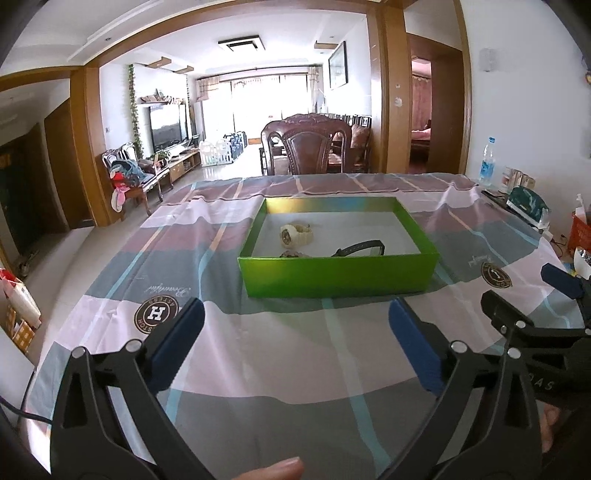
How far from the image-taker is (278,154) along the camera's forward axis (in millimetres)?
3537

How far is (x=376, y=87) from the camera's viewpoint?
194.5 centimetres

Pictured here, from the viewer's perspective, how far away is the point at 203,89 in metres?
4.618

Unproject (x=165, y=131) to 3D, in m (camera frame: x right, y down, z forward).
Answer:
(-2.628, -2.059, 3.691)

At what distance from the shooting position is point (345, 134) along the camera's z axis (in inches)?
40.87

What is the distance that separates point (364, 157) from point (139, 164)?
3.174 metres

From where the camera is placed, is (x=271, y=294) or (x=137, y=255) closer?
(x=271, y=294)

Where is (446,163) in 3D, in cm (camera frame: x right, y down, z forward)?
(216.6, -101.3, 262.7)

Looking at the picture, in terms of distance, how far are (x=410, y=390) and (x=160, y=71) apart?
5321 millimetres

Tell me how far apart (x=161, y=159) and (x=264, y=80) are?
10.896 feet

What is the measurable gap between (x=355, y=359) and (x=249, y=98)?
236.07 inches

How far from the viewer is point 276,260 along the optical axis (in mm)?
282

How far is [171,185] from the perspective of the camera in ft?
11.080

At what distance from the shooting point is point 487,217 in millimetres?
483

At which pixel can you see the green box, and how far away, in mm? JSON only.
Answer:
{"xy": [338, 275], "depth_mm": 291}

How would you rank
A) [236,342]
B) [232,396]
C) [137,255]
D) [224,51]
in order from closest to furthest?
1. [232,396]
2. [236,342]
3. [137,255]
4. [224,51]

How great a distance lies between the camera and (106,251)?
6.057ft

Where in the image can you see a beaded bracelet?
(294, 254)

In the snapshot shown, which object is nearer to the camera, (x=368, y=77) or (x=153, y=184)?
(x=368, y=77)
